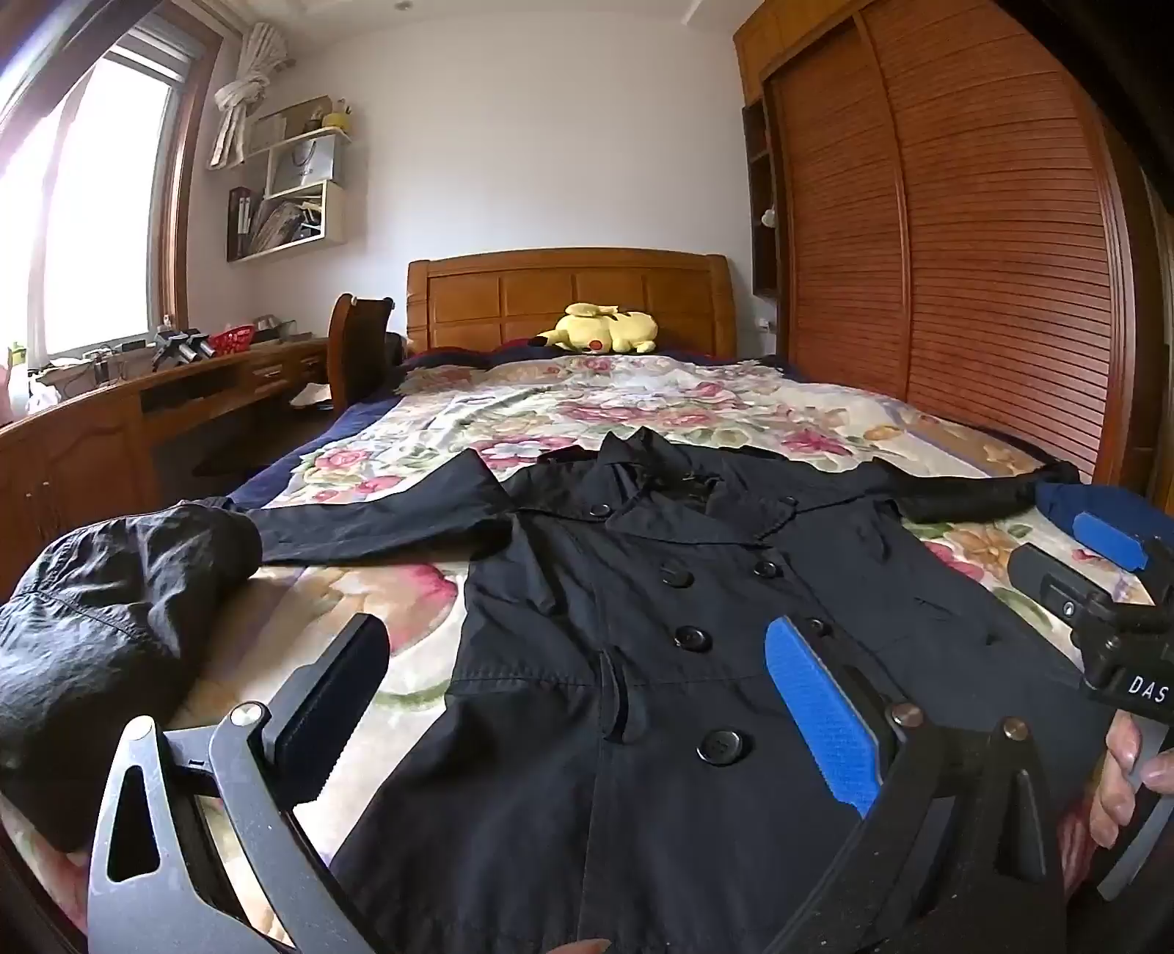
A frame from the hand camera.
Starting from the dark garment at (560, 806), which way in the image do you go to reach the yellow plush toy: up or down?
up

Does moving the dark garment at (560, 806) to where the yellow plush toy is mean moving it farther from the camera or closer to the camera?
farther

